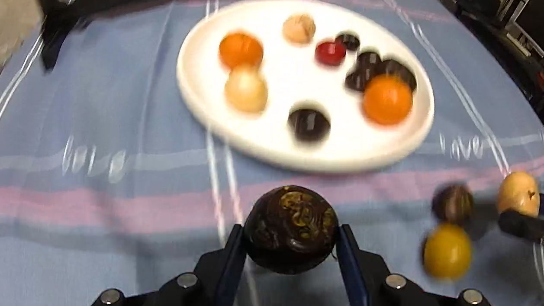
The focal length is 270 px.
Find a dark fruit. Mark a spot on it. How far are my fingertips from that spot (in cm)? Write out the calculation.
Where the fingertips would meet: at (289, 231), depth ≈ 13.1 cm
Dark fruit: at (290, 234), depth ≈ 10.7 cm
Forward = object depth - fingertip depth = 10.7 - 13.1 = -2.4 cm
Right of the fingertips ≈ 0.0 cm
Down from the fingertips ≈ -0.5 cm
Distance = sqrt(forward^2 + right^2 + down^2) = sqrt((-2.4)^2 + 0.0^2 + (-0.5)^2) = 2.5 cm
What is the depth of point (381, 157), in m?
0.185
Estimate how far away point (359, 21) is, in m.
0.303
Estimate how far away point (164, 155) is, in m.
0.198
